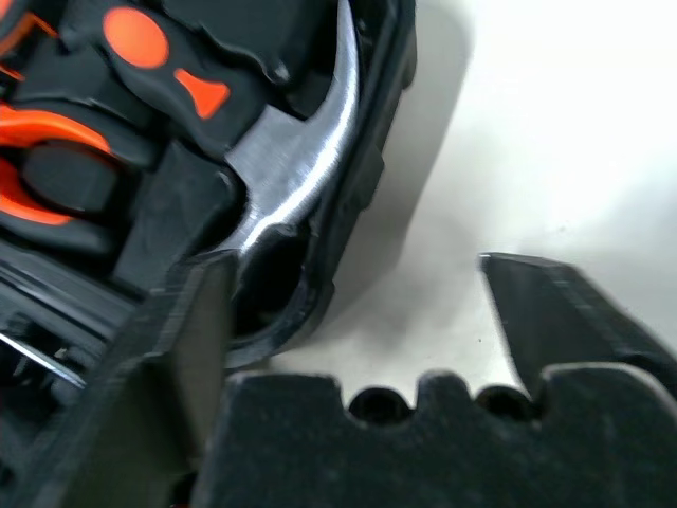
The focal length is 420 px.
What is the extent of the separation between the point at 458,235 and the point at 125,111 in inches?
4.86

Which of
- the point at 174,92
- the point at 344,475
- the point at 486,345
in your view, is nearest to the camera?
the point at 344,475

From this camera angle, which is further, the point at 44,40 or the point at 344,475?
the point at 44,40

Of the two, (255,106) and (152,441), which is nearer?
(152,441)

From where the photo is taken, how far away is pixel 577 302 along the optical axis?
0.070 m

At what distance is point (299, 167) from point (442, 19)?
71 mm

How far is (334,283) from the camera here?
0.432ft

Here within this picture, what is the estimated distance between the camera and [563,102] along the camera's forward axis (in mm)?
124

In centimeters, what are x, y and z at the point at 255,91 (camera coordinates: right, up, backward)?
(-2.5, 5.2, -13.4)

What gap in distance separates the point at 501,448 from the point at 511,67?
121 mm

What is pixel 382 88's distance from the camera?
0.116 m

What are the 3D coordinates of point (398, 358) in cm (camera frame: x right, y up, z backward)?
(1.8, -3.1, -12.3)

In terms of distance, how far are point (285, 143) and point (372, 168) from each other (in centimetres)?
2.7

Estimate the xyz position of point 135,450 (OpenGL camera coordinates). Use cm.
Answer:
(-2.9, -2.9, -6.1)

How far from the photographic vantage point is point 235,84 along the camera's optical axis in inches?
5.36

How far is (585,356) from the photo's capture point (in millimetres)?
67

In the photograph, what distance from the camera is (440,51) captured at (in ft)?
0.447

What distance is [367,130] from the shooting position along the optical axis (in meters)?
0.117

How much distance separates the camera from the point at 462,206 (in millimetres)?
125

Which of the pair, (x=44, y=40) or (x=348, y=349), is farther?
(x=44, y=40)

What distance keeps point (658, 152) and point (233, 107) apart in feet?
0.406

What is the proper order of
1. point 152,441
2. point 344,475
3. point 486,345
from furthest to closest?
point 486,345, point 152,441, point 344,475

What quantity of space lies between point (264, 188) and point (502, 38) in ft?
0.291
